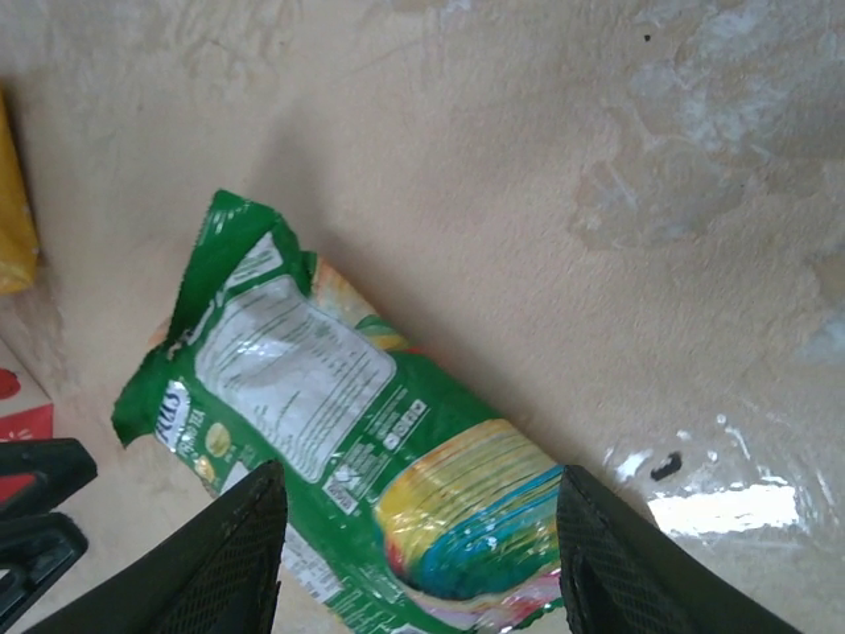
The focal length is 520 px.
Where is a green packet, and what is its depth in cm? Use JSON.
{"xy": [420, 525], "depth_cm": 14.8}
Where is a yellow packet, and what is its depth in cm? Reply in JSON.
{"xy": [21, 247], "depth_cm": 30.9}
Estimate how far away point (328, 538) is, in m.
0.173
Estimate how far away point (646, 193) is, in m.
0.122
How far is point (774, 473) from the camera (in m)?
0.121
